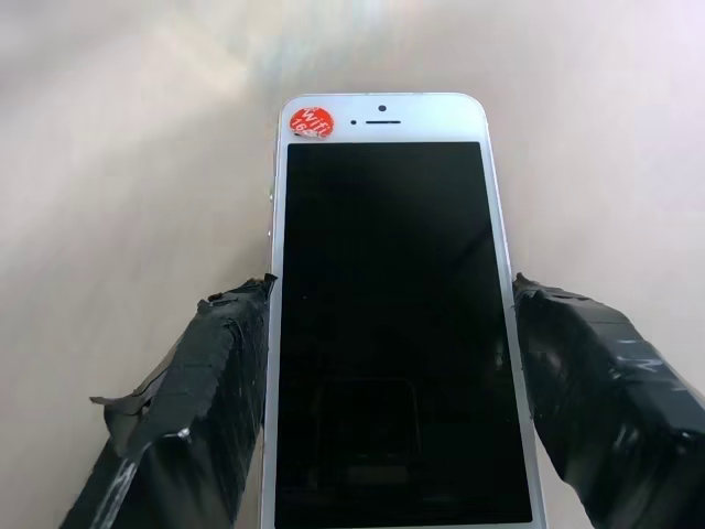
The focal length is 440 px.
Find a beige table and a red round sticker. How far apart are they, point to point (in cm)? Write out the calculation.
Beige table: pixel (120, 165), depth ≈ 13.6 cm
Red round sticker: pixel (311, 120), depth ≈ 12.5 cm
Difference in the image plane ≈ 6.2 cm
Depth difference = 13.6 - 12.5 = 1.1 cm
Distance = sqrt(difference in the image plane^2 + depth difference^2) = sqrt(6.2^2 + 1.1^2) = 6.3 cm
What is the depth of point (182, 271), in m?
0.122
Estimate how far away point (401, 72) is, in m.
0.154
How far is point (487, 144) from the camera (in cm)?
12.3
